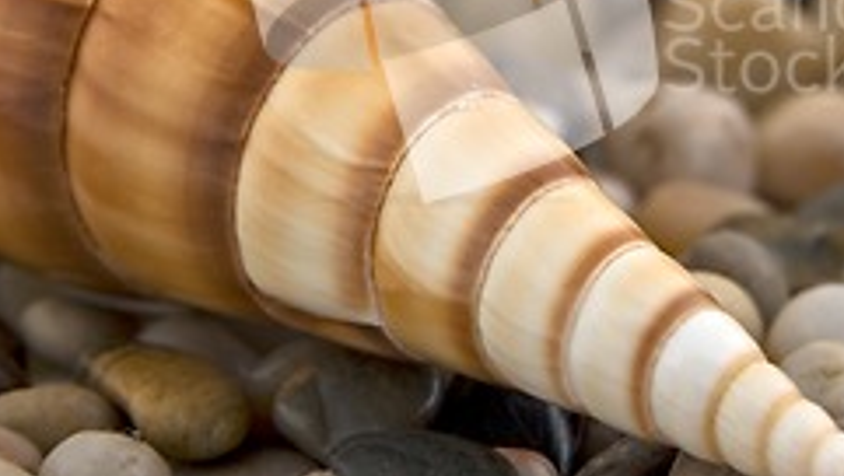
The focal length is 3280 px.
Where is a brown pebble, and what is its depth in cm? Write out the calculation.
Position in the image: (173, 400)
Endpoints: (96, 358), (243, 439)
Span in the image = sqrt((243 - 96)^2 + (439 - 358)^2) = 168 px
Physical span ≈ 1.2 cm
Depth = focal length * physical span / span in the image = 3280 * 1.2 / 168 = 23.4 cm
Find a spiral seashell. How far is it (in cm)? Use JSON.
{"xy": [246, 148], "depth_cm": 22.5}
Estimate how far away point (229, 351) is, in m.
0.242
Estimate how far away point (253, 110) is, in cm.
22.5
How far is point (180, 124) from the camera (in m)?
0.226
